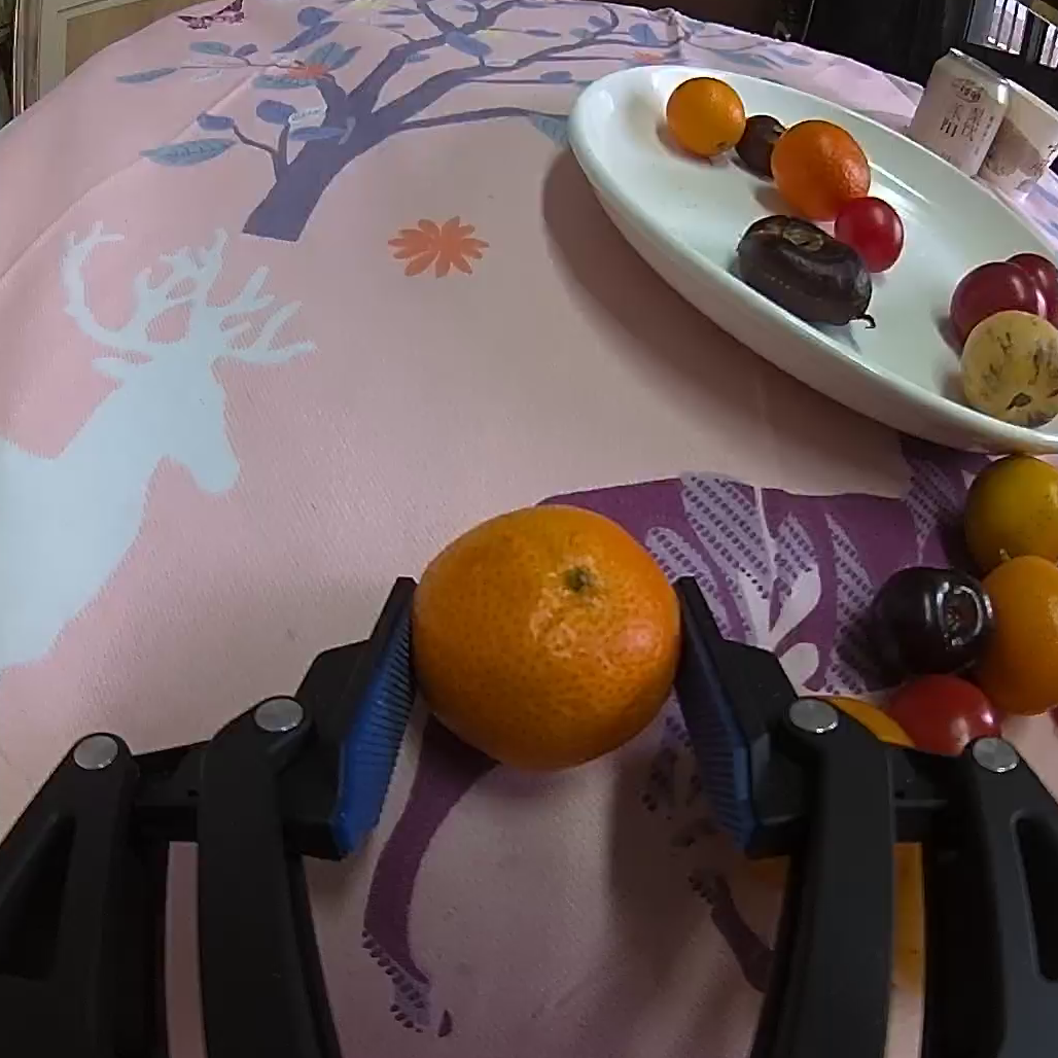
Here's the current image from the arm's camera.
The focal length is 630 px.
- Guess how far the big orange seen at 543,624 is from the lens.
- 0.091 m.
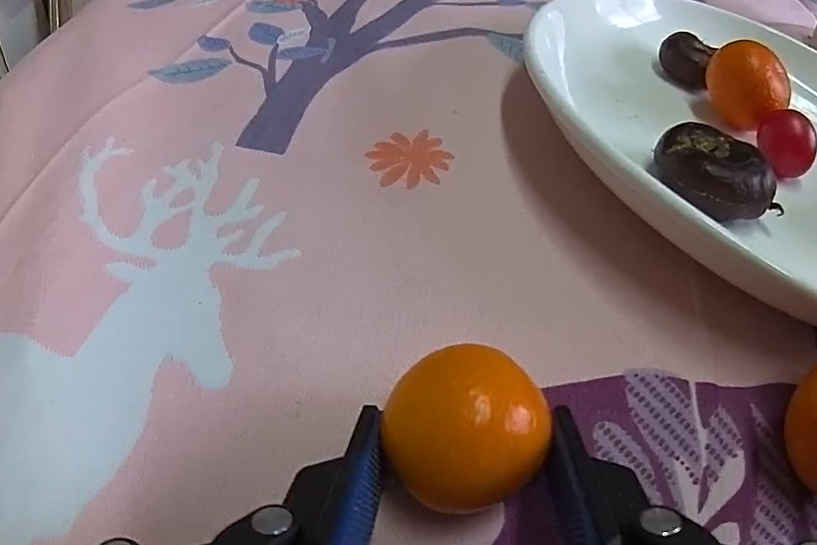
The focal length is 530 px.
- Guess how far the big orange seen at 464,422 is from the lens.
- 0.100 m.
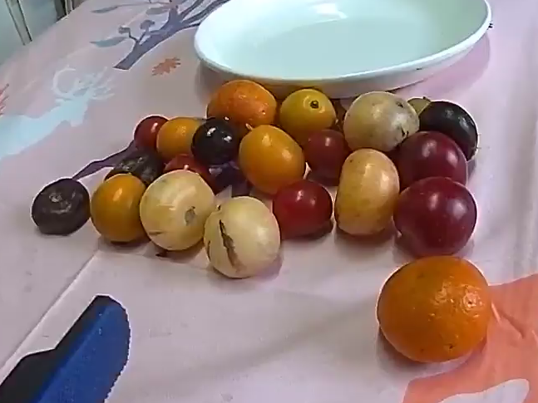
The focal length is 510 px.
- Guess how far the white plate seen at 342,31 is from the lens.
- 0.463 m.
